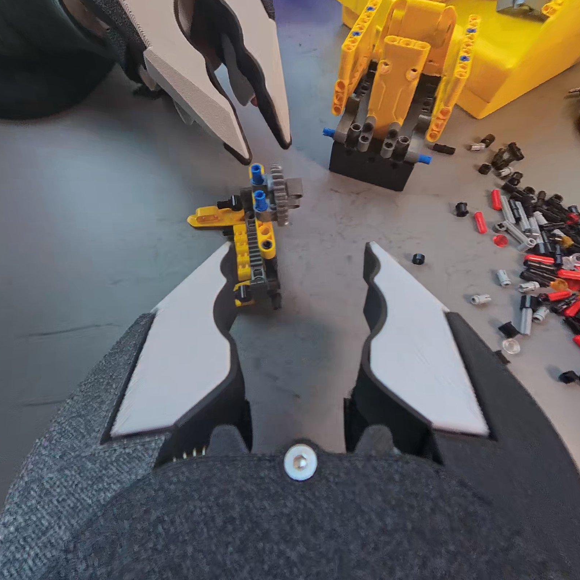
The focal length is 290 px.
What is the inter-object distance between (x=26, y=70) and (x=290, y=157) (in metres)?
0.221

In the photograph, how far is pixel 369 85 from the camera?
21.1cm

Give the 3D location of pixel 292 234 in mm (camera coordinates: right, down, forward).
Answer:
(2, -39, 195)

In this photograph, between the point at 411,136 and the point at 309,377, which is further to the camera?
the point at 411,136

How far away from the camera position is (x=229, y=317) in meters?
0.106

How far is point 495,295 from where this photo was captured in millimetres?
175

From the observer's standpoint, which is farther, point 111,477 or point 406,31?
point 406,31

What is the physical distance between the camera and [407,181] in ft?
0.641

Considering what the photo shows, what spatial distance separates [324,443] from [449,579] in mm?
114

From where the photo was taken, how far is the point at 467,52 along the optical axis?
15.3 centimetres

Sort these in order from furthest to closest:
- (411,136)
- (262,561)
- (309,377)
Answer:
(411,136), (309,377), (262,561)

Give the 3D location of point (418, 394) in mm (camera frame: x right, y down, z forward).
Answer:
(30, 24, 67)

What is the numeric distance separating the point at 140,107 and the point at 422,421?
30.1cm

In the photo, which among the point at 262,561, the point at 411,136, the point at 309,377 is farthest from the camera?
the point at 411,136

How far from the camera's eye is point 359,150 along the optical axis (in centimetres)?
18.7

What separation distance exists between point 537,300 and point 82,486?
0.715 feet

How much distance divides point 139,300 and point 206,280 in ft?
0.311

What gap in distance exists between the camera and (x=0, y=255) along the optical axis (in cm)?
19.3

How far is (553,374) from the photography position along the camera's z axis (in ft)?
0.515

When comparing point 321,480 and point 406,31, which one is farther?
point 406,31

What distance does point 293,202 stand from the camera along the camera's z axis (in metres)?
0.151

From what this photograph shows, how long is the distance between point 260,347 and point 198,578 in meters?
0.125

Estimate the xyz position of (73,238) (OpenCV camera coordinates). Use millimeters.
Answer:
(-140, -35, 197)
